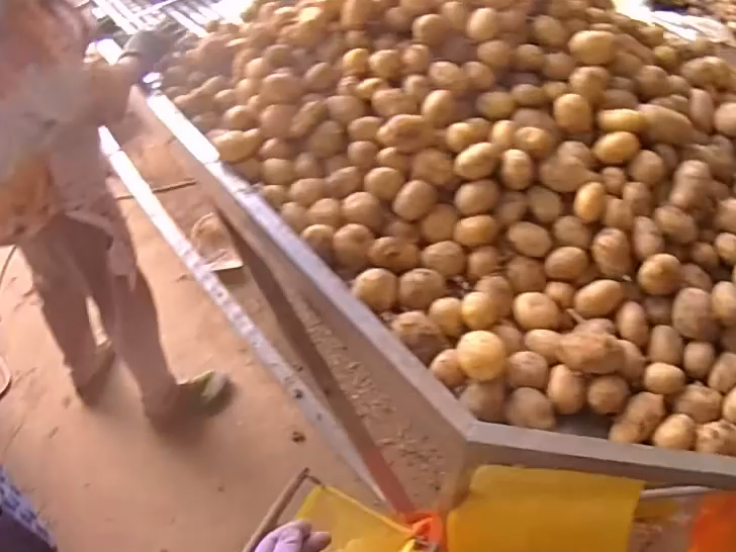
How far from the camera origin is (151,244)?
208.2 cm

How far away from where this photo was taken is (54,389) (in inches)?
64.77

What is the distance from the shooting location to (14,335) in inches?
69.65

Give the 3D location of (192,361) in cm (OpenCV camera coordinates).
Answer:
(-48.8, 22.3, 167.6)

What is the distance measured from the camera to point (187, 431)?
61.00 inches

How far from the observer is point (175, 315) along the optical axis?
6.086 ft

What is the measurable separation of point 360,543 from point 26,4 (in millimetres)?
907

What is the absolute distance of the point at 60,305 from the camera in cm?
138.6

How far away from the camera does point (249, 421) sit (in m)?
1.594

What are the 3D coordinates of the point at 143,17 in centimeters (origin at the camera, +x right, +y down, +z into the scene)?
(-58.8, -68.0, 144.4)

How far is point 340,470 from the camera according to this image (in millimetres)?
1456

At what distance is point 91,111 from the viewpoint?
96.2cm

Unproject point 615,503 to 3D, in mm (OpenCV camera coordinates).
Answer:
(317, 289, 720)
